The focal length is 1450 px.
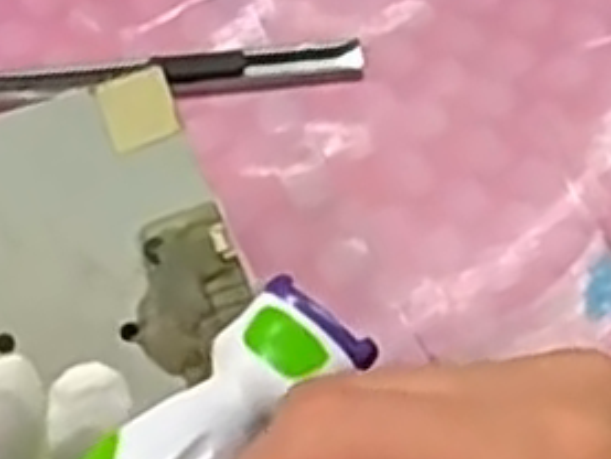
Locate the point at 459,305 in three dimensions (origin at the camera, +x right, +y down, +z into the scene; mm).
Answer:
(40, 20, 386)

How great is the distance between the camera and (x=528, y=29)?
16.74 inches

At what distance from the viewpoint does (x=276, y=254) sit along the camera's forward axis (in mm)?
395

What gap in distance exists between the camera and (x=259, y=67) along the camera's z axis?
41.9 cm

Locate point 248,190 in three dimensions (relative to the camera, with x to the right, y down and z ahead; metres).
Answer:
(-0.016, -0.011, 0.402)

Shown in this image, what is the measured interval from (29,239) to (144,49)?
0.343ft

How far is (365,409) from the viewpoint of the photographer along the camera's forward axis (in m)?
0.232

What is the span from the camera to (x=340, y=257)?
394 millimetres

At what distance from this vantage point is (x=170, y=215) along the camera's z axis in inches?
13.26

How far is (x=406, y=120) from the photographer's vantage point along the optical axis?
1.358 feet

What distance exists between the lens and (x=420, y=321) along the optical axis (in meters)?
0.385

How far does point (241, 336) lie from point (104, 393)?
3.0 centimetres

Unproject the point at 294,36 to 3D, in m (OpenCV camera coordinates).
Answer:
(-0.003, -0.057, 0.424)

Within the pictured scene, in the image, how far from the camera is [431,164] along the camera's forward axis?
0.408 metres
